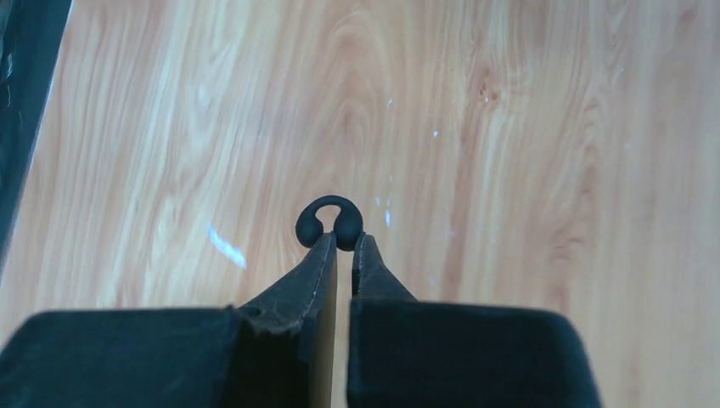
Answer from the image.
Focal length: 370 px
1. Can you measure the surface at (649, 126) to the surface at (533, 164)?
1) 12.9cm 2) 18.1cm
1
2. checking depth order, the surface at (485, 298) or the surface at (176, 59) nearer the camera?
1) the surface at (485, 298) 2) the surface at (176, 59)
2
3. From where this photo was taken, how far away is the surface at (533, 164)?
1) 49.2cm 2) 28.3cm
2
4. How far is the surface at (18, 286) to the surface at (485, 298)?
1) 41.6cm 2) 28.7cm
2
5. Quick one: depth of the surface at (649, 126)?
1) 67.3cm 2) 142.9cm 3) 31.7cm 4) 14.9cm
3
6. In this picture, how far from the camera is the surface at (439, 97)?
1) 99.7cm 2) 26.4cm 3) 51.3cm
2
